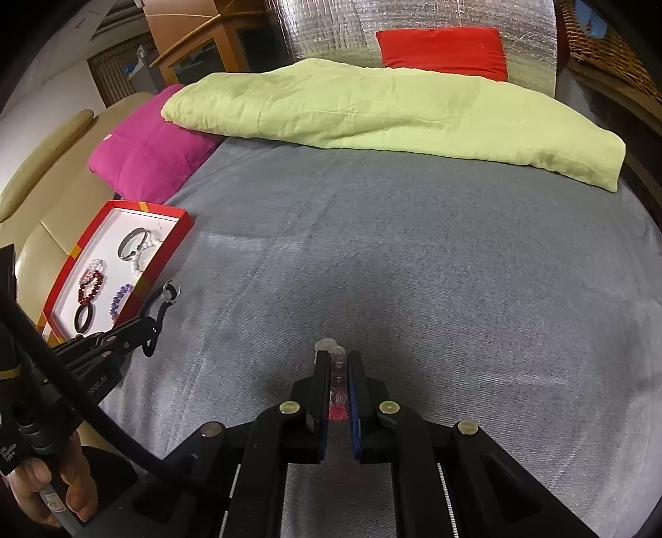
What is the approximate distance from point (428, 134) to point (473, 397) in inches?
13.61

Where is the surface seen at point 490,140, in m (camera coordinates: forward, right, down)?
(0.268, 0.222, -0.217)

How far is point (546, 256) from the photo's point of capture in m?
0.182

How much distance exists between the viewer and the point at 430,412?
141 mm

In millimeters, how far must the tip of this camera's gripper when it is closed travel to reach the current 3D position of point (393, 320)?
70

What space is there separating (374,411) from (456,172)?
311 millimetres

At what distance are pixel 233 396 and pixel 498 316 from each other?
213 millimetres

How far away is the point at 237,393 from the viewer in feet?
0.580

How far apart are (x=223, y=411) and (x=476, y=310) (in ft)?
0.689

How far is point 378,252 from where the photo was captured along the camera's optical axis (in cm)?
22.3

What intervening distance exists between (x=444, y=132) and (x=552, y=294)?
0.892 feet

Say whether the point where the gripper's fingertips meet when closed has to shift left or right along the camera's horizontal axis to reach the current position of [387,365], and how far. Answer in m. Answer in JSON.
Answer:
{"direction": "right", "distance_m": 0.034}

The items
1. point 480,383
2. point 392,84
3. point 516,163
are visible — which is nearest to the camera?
point 480,383

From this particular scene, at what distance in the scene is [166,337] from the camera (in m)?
0.221

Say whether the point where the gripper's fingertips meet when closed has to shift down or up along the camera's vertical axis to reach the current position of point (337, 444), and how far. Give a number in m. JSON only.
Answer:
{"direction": "down", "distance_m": 0.062}

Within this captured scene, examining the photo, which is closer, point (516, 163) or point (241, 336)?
point (241, 336)

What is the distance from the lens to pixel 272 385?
0.576 ft

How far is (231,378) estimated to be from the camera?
0.185 m

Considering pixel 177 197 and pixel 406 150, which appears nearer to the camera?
pixel 406 150

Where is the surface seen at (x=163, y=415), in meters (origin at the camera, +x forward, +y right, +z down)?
(0.176, -0.159, 0.115)

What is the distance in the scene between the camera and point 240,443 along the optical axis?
61 millimetres

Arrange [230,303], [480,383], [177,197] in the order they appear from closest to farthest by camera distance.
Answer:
[480,383] → [230,303] → [177,197]

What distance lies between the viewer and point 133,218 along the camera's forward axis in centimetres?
34.1

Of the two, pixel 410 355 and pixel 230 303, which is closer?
pixel 410 355

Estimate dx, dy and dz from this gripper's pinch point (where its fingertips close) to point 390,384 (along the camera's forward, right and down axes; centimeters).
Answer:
(2.9, 3.5, 2.5)

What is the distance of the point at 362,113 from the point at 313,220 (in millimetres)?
202

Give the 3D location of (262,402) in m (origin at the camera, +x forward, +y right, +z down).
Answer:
(0.169, -0.053, 0.081)
